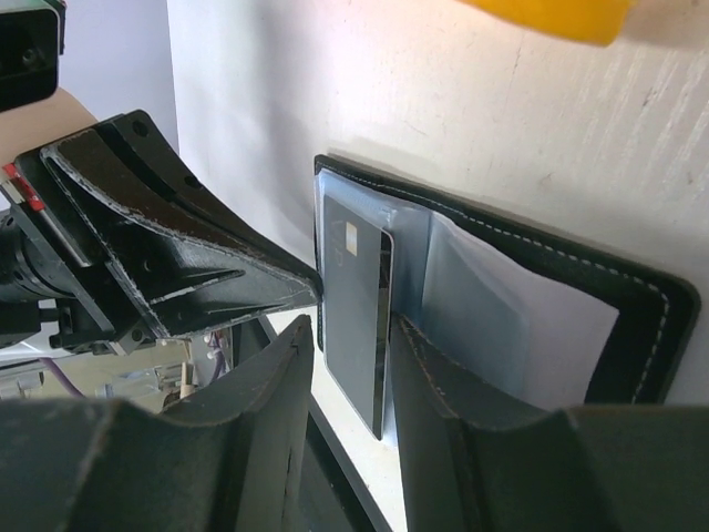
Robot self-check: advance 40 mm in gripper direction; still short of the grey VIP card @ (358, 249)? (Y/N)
N

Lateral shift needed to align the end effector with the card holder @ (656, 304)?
right: 60 mm

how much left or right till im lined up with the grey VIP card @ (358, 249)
right: 2 mm

